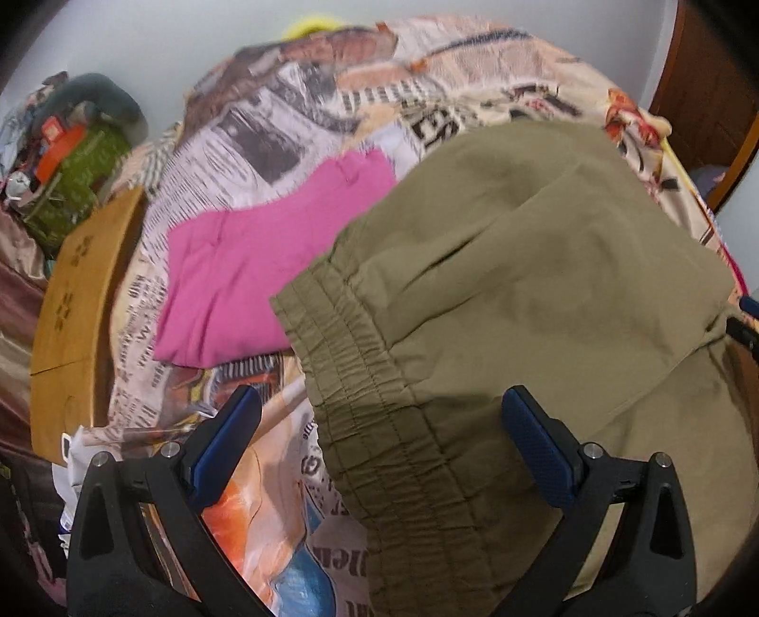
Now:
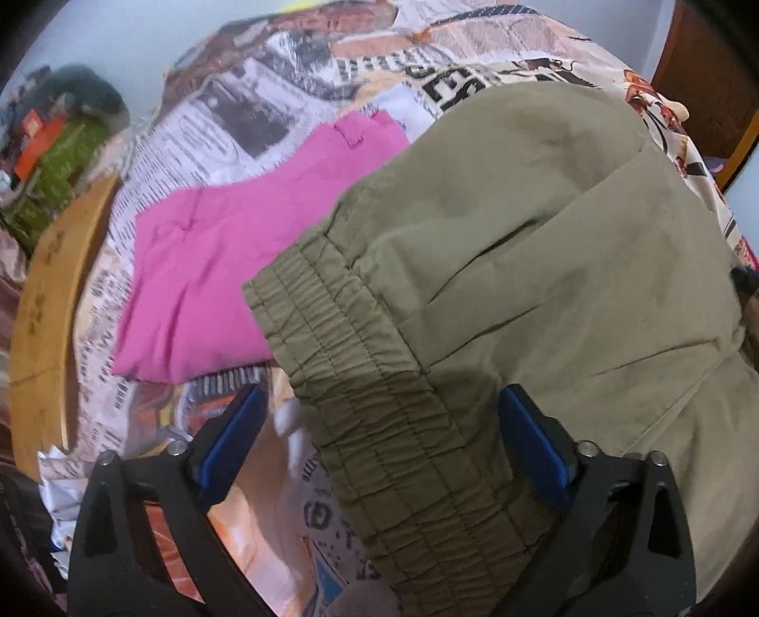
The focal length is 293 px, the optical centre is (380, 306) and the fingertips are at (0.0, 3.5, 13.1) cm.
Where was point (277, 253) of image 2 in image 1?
[293, 272]
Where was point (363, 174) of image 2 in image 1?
[357, 210]
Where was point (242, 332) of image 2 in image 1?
[264, 328]
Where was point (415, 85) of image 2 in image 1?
[404, 124]
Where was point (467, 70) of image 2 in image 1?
[447, 111]
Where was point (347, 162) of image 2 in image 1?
[346, 196]
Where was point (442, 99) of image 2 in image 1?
[425, 138]
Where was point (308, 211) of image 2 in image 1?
[315, 236]
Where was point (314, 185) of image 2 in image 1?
[320, 214]
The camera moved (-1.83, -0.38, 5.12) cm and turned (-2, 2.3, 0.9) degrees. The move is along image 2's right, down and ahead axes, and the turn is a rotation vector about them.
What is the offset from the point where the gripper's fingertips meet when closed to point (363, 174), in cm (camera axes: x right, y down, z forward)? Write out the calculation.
Match in image 1: (357, 210)
Lens distortion: too large to triangulate
Estimated depth ≈ 17.1 cm
Right of the camera ≈ -1.1 cm
Down from the camera ≈ -8.3 cm
From the fingertips = (right, down, depth) - fingertips = (-1.1, -8.3, 17.1) - (0.0, 3.5, 13.1) = (-1.1, -11.8, 4.0) cm
If I closed now, would that point be between the fingertips? no
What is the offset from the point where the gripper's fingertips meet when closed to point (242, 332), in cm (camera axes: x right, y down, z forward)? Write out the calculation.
Match in image 1: (264, 328)
Lens distortion: small
Without the rotation = (264, 328) rotated by (2, -2.3, -0.9) degrees = (251, 320)
Disparity in y = 320 - 332 = -12 px
Pixels from centre = 320 - 306 = 14 px
Depth = (focal length * move down - pixels from centre * move ahead) / disparity = (293 * (-0.38) - 14 * 5.12) / (-12) = (-111.34 - 71.68) / (-12) = -183.02 / (-12) = 15.3 cm
Right of the camera ≈ -7.9 cm
Down from the camera ≈ 1.5 cm
From the fingertips = (right, down, depth) - fingertips = (-7.9, 1.5, 15.3) - (0.0, 3.5, 13.1) = (-7.9, -2.0, 2.2) cm
If I closed now, would that point be between the fingertips? no
